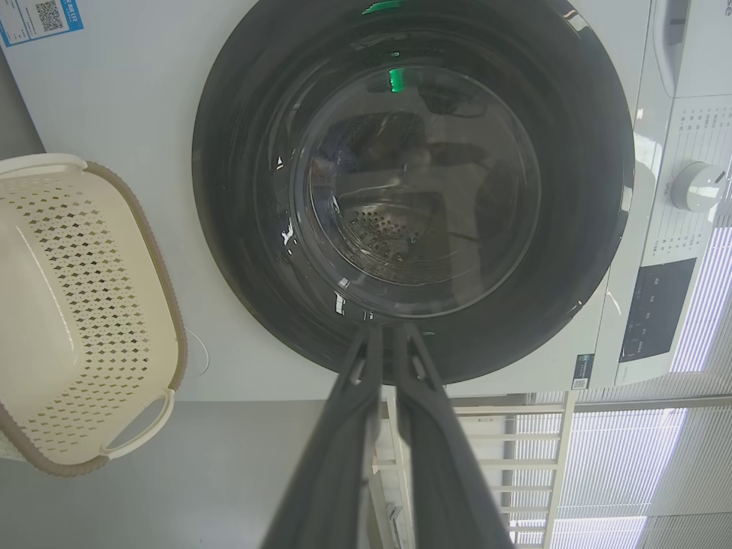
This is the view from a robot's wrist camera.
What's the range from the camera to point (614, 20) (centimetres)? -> 31
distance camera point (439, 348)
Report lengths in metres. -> 0.48
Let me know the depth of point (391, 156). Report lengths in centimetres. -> 43
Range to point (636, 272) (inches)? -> 17
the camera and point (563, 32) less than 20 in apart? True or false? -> True.
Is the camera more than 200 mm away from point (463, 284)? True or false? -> True.
